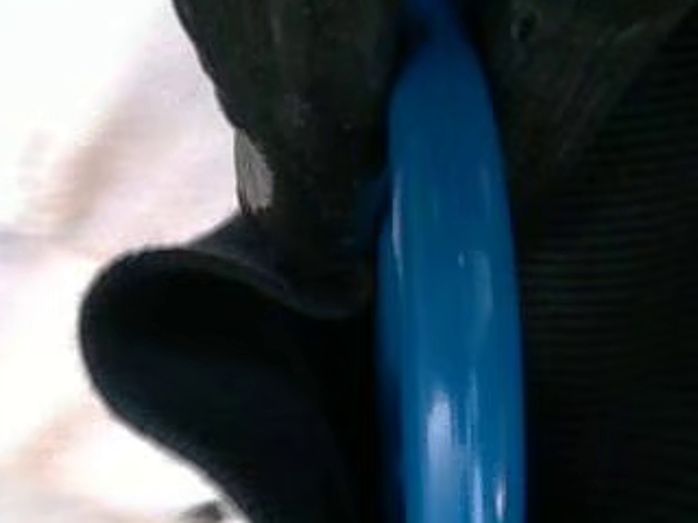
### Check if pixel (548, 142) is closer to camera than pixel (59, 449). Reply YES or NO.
YES

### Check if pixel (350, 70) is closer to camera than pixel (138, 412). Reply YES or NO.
YES

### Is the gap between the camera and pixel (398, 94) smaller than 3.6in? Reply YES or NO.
YES

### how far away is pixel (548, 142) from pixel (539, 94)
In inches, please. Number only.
0.2

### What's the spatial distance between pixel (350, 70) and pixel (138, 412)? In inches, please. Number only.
1.6

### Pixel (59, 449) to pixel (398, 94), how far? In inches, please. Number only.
36.3

